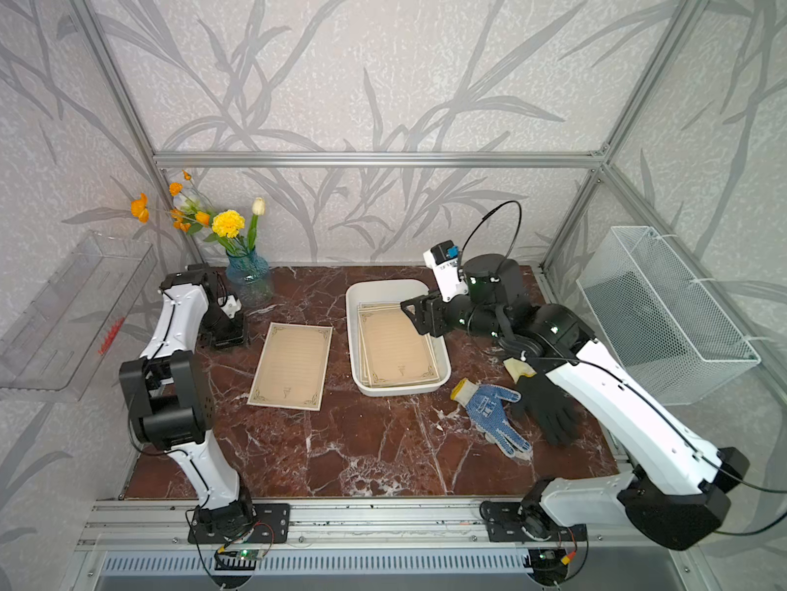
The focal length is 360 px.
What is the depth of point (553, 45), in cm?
78.6
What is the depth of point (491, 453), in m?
0.847
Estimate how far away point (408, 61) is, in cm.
80.9
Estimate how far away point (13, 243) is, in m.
0.604
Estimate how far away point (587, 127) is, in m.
0.917
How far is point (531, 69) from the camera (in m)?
0.822
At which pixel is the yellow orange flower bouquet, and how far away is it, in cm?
(190, 211), 102.0 cm
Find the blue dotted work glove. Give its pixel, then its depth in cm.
(485, 404), 91.6 cm
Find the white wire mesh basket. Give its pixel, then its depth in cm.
(693, 354), 59.7 cm
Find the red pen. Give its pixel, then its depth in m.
(109, 338), 0.667 m
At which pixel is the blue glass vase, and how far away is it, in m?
(250, 277), 1.045 m
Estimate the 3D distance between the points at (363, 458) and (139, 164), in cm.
92.2
